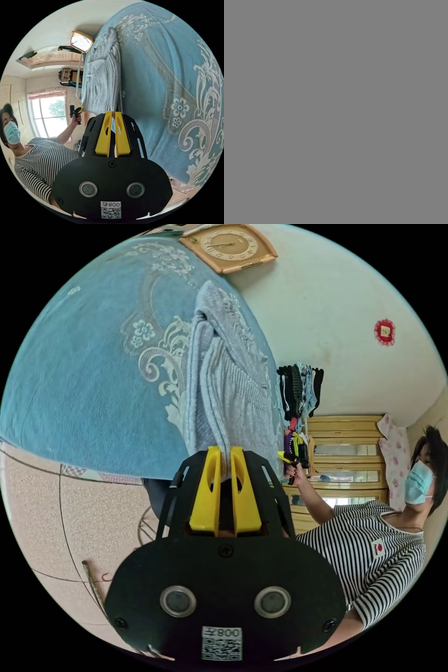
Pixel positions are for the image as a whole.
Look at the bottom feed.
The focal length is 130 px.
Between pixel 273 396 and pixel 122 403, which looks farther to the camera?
pixel 273 396

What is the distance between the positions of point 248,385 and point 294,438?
3.554 ft

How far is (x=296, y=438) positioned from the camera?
1.30 m

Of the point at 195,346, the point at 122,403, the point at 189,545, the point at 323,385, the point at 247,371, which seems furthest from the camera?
the point at 323,385

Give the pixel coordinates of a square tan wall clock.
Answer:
[228,245]

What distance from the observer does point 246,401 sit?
1.484ft

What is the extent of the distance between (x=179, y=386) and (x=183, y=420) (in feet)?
0.23

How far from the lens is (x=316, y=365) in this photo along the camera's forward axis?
40.38 inches

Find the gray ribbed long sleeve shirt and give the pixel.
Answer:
(228, 382)

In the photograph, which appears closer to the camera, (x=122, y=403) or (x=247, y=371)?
(x=122, y=403)

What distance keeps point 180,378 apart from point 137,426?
5.20 inches

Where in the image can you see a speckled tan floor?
(37, 503)

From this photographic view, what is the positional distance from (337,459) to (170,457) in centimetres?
251.8

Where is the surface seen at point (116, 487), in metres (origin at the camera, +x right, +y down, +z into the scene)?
(-0.648, 0.218, 0.603)

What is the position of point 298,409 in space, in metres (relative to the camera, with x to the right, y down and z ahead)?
(0.737, -0.414, 1.144)

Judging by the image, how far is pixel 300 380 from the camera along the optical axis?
1.01 meters

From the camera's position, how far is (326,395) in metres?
1.46

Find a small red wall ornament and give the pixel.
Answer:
(385, 331)

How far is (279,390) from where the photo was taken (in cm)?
113.3

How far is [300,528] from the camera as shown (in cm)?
179.9

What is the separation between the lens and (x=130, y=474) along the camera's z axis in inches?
7.26
